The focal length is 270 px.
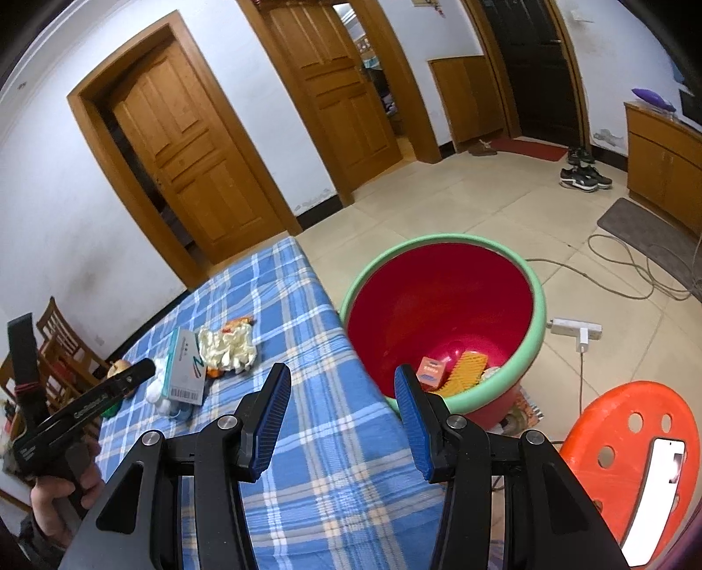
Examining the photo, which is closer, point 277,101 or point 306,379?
point 306,379

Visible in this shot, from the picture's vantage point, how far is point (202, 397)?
29.4 centimetres

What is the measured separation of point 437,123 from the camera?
181.4cm

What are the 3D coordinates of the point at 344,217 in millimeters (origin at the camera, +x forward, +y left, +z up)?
(1834, 7, 577)

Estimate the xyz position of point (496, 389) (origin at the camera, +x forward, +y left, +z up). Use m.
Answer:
(0.187, -0.122, -0.072)

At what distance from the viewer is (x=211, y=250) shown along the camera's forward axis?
2130 mm

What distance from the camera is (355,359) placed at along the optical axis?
0.832ft

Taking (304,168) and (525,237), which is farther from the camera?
(304,168)

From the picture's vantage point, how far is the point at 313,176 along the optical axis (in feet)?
5.755

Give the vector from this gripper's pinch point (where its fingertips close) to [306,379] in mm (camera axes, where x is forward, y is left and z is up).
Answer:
(131, 40, -42)

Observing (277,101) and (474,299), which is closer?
(474,299)

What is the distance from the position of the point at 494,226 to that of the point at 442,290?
1.009 metres

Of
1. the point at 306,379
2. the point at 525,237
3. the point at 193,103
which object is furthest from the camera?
the point at 193,103

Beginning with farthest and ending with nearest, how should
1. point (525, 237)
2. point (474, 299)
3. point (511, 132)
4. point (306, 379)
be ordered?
point (511, 132), point (525, 237), point (474, 299), point (306, 379)

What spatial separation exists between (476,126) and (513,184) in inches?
39.69

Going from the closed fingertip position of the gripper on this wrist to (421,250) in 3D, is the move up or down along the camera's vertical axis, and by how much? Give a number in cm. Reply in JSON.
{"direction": "up", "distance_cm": 10.5}

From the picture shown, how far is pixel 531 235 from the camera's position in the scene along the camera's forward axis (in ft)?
3.274

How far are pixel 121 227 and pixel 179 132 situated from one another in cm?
81.3

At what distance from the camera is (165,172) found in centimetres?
163.3

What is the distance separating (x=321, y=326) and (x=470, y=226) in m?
1.202

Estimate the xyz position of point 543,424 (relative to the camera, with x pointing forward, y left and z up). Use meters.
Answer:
(0.511, -0.518, -0.324)

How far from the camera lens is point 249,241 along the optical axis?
211.1 centimetres

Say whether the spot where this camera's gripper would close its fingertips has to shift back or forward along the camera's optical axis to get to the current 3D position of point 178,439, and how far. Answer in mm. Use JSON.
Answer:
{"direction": "back", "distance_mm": 62}

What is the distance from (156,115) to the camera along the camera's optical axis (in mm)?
1302

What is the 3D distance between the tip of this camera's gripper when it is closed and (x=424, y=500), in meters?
0.110

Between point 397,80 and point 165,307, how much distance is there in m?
2.581

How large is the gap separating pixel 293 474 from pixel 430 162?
2.371 m
